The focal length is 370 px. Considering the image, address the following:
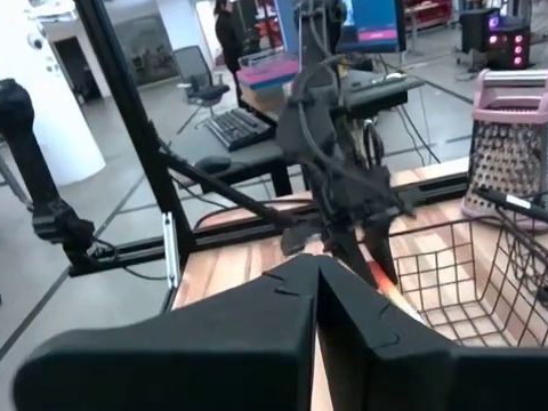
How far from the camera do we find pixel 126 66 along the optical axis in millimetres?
655

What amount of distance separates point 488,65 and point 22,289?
5.490m

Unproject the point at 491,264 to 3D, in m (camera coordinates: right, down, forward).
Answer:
(0.341, 0.092, 0.571)

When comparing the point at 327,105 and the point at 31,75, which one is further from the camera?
the point at 31,75

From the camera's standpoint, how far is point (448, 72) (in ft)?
16.410

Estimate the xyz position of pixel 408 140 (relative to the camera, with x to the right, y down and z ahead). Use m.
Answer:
(1.202, -0.576, 3.292)

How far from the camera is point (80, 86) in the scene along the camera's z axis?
5447 mm

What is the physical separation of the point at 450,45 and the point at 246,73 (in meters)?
5.902

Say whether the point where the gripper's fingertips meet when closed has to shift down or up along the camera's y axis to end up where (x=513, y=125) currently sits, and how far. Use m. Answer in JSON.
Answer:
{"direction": "up", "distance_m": 0.144}

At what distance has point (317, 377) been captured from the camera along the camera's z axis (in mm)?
471

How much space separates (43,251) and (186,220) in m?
2.820

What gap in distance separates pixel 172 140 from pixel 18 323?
66.86 inches

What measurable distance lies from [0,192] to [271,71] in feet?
16.861

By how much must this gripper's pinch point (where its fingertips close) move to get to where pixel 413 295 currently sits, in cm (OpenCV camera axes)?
(19.9, 11.6, 44.6)

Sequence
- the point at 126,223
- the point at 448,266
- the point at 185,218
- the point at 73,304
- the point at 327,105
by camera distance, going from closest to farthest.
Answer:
the point at 327,105 → the point at 448,266 → the point at 185,218 → the point at 73,304 → the point at 126,223

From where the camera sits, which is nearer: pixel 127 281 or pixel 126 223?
pixel 127 281

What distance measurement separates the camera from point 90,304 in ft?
7.332

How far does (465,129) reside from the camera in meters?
3.220

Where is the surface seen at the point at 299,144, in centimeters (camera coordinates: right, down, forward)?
(2.8, -6.5, 39.8)

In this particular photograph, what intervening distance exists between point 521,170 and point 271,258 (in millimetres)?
454

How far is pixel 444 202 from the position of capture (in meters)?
0.754

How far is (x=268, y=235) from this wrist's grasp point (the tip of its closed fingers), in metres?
0.692

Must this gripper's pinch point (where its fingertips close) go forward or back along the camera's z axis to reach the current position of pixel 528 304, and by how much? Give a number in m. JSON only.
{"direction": "forward", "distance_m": 0.380}

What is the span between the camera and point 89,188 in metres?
4.038

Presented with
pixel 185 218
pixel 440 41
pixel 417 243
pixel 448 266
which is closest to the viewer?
pixel 448 266

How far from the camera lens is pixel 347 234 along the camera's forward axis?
1.397 ft
